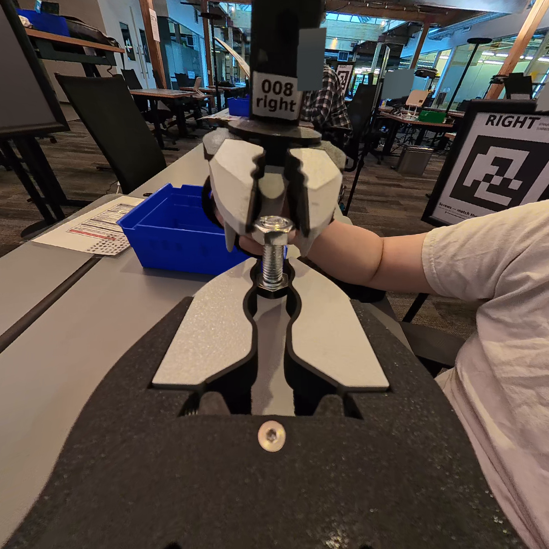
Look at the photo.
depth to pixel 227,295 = 9.6 cm
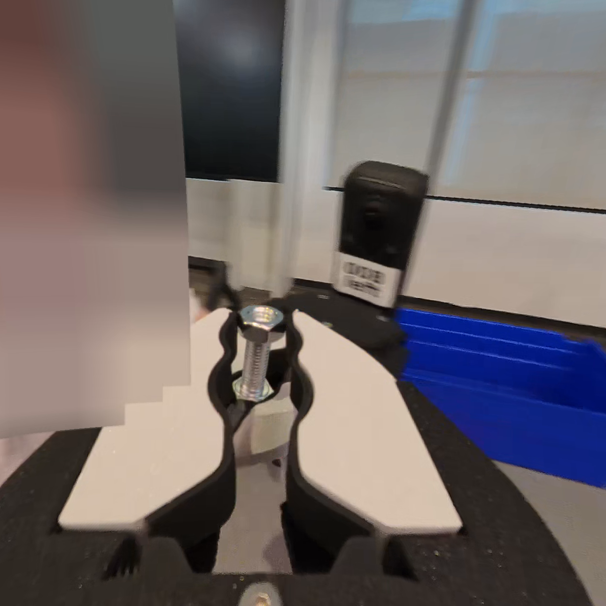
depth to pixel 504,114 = 263.0 cm
